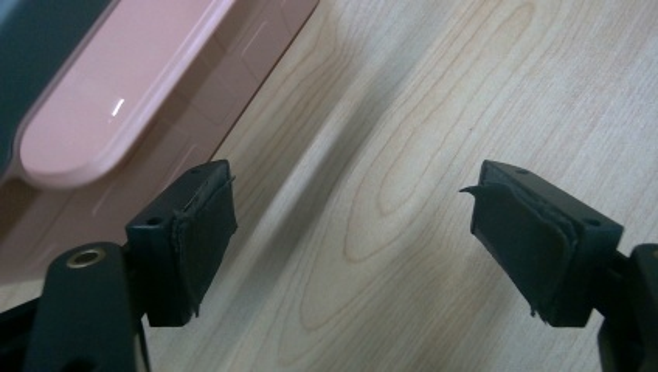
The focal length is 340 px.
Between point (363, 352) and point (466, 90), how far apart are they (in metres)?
0.11

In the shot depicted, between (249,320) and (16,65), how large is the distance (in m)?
0.10

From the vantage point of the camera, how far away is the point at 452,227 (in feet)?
0.41

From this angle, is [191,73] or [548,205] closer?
[548,205]

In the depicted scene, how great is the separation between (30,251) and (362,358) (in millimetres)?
106

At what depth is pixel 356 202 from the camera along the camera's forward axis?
132mm

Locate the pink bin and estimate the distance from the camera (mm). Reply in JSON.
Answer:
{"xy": [138, 103], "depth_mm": 94}

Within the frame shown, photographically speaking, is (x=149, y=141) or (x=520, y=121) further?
(x=520, y=121)

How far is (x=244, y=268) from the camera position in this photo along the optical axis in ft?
0.44

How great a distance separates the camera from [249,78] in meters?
0.13

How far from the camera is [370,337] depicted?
0.12 metres

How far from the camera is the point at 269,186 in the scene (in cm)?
13.8

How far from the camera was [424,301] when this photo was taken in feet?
0.40

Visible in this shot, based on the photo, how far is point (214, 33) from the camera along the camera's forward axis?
101mm

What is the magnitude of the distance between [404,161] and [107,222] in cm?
10.5

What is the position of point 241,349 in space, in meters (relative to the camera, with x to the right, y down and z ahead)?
(-0.033, 0.062, 0.127)

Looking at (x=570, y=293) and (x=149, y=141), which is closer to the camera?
(x=570, y=293)

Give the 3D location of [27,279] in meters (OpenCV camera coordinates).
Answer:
(-0.084, 0.026, 0.093)

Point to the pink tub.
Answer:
(100, 101)
